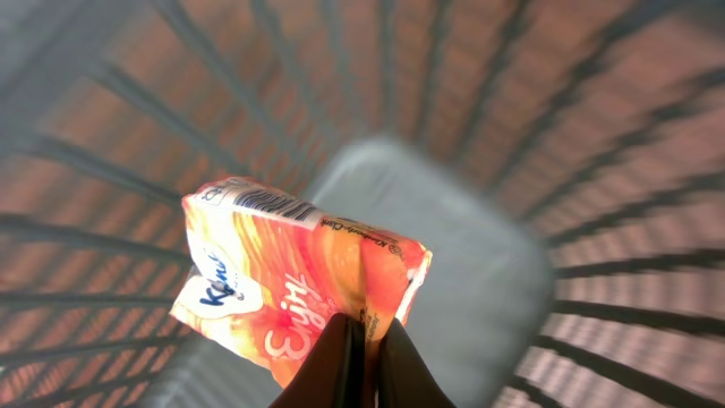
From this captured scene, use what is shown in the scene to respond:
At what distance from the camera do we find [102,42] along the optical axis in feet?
0.459

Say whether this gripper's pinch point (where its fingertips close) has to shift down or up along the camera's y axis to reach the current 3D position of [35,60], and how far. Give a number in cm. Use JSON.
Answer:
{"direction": "up", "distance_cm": 8.4}

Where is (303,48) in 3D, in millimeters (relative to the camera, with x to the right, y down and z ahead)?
(-37, -96, 224)

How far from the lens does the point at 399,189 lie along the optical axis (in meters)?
0.348

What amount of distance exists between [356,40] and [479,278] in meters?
0.219

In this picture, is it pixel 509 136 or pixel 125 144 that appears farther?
pixel 509 136

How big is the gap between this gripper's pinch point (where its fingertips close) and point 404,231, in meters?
0.246

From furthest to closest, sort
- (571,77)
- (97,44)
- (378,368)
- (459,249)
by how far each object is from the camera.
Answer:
(459,249) → (571,77) → (97,44) → (378,368)

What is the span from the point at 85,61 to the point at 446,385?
0.314 metres

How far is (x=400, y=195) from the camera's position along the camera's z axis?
34.7 centimetres

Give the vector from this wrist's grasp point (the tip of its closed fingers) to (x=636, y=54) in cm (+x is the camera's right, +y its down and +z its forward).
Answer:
(10.2, -9.0, 4.0)

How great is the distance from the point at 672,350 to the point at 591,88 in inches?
4.88

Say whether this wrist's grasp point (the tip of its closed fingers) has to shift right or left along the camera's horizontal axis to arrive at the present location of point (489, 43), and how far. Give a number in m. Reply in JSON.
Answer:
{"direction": "right", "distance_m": 0.061}

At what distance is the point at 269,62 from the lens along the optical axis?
8.48 inches

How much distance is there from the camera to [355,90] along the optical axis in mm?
278

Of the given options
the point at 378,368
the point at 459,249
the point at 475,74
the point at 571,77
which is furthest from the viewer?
the point at 459,249

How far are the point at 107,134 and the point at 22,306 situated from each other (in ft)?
0.325

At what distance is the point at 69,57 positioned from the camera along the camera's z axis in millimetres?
134

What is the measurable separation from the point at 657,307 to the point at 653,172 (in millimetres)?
70

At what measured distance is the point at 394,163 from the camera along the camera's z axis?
35.1cm

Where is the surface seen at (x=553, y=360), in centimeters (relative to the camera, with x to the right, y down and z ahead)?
(12.5, 10.3, 24.2)

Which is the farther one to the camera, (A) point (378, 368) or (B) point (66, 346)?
(B) point (66, 346)

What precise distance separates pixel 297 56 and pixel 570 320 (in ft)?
0.828

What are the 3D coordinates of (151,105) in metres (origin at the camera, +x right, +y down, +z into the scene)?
(-0.100, -0.047, 0.172)

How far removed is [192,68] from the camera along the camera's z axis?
0.178 meters

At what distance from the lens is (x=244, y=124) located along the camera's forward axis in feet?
0.758

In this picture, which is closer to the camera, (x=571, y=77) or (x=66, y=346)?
(x=571, y=77)
